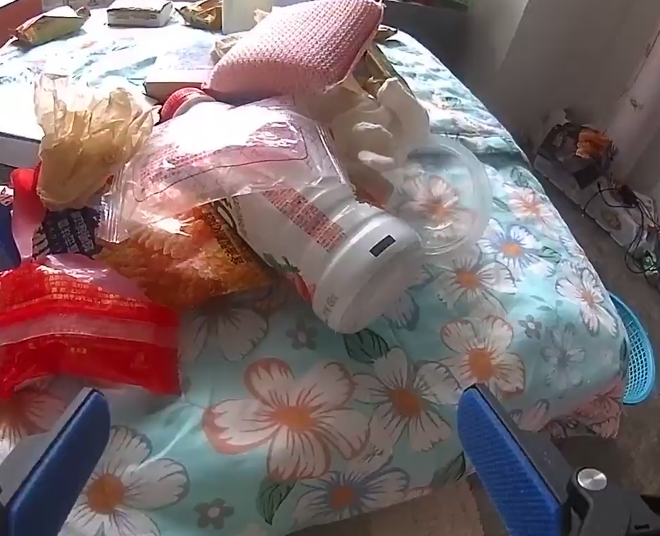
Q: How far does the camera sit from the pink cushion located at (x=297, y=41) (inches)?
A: 9.4
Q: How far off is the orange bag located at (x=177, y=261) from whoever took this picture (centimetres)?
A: 22.4
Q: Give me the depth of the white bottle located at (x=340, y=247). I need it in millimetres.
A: 202
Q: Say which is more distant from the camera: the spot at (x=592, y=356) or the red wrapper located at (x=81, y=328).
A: spot at (x=592, y=356)
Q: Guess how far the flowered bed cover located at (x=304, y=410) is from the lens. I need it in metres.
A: 0.207
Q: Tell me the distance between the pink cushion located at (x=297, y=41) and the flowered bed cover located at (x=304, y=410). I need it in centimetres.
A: 20.9
